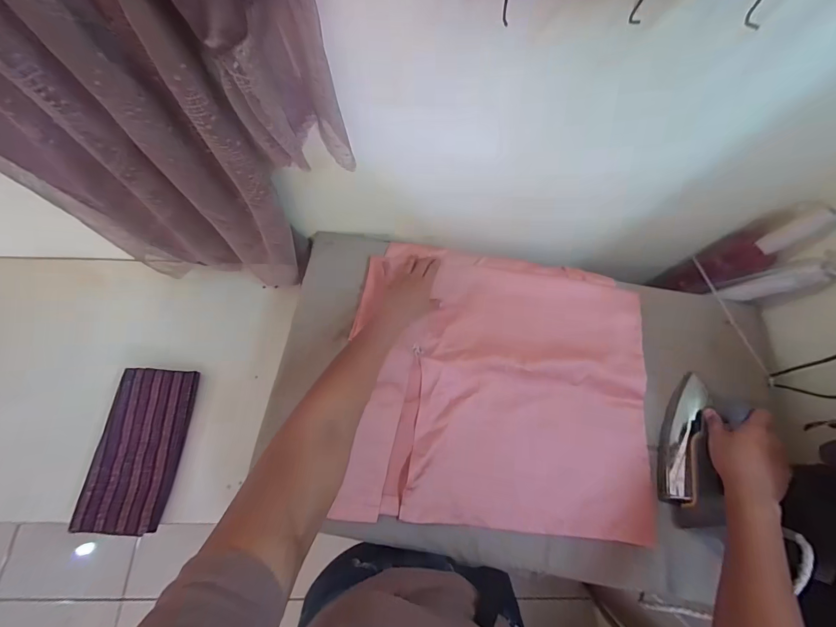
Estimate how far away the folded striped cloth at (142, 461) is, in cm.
63.2
